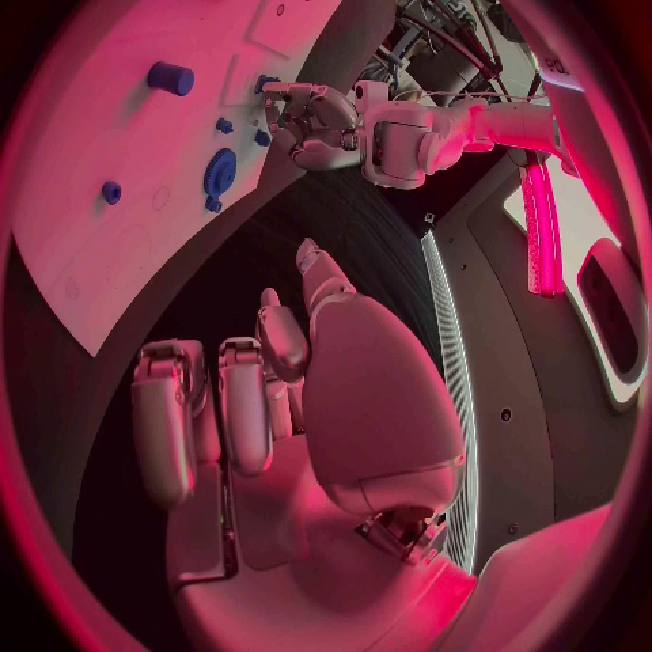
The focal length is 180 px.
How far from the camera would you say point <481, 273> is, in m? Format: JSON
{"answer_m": 1.42}

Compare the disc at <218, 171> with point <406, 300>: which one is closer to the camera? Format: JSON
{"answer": "disc at <218, 171>"}

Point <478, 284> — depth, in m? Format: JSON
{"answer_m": 1.41}

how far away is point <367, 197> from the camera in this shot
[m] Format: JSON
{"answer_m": 1.89}

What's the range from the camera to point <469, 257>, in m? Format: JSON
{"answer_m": 1.63}

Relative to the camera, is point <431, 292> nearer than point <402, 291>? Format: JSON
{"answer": false}

